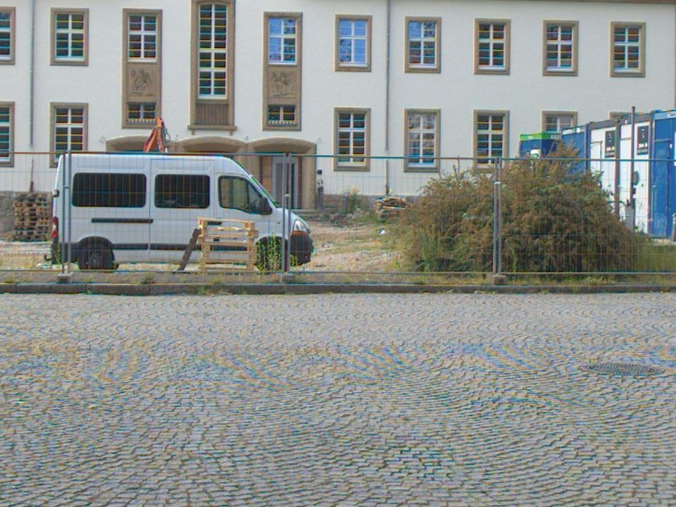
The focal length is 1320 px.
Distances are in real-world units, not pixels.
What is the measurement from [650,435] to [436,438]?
1353 millimetres

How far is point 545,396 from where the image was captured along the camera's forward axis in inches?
395

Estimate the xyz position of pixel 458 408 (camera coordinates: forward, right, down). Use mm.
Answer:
(9251, 838, 1030)

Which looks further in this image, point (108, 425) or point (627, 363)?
point (627, 363)

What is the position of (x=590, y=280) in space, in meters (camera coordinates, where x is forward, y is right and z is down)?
(21.69, 4.14, 0.43)

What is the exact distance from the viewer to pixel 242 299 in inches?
705

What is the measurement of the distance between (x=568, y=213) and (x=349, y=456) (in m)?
16.0

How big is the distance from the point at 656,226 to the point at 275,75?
28.1 meters

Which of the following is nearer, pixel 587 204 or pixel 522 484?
pixel 522 484

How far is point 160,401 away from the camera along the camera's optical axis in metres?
9.39

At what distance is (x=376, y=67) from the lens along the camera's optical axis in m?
55.6

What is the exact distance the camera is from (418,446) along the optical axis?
797 cm

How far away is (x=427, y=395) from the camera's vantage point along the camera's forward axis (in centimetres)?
998

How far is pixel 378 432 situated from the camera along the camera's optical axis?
8.32 metres

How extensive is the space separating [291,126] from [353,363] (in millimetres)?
44231

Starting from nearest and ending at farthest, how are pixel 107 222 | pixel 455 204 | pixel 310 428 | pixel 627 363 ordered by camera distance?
1. pixel 310 428
2. pixel 627 363
3. pixel 455 204
4. pixel 107 222

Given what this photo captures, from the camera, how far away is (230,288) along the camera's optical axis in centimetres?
2104

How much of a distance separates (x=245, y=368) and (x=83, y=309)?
5419mm

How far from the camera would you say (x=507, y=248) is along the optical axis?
22592mm

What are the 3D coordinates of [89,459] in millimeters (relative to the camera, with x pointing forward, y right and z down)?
(7488, -1390, 1098)

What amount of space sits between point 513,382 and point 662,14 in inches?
1918

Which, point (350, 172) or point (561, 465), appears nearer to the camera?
point (561, 465)

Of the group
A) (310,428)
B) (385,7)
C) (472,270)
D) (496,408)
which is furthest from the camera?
(385,7)
